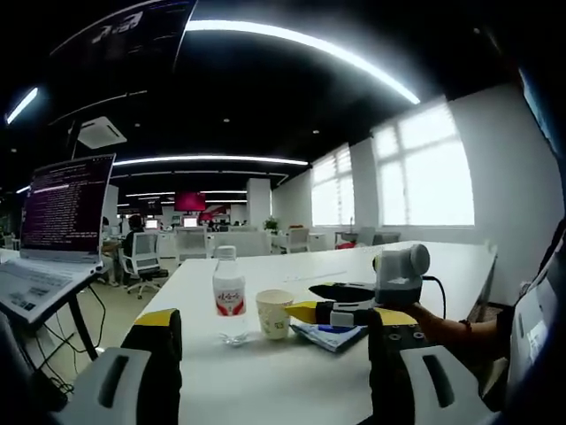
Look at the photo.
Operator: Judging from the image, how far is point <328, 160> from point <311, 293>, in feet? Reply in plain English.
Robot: They're about 14.5 feet apart.
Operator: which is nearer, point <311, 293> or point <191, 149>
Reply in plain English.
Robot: That's point <311, 293>.
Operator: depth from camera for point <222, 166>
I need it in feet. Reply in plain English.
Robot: The camera is 16.7 feet from point <222, 166>.
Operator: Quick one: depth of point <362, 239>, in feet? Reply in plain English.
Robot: Roughly 8.7 feet from the viewpoint.
